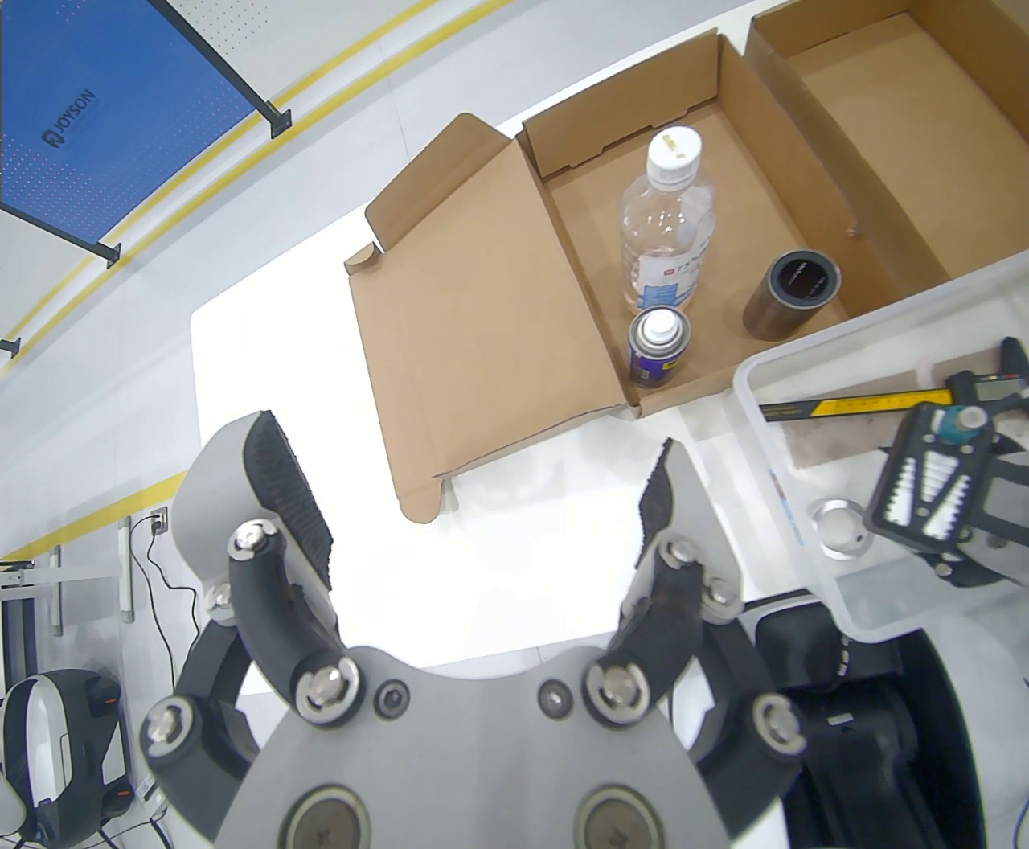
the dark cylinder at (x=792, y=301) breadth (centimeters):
5.0
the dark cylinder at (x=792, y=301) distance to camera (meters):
0.283
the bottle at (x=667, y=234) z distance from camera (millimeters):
257
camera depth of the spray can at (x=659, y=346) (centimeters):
28.3
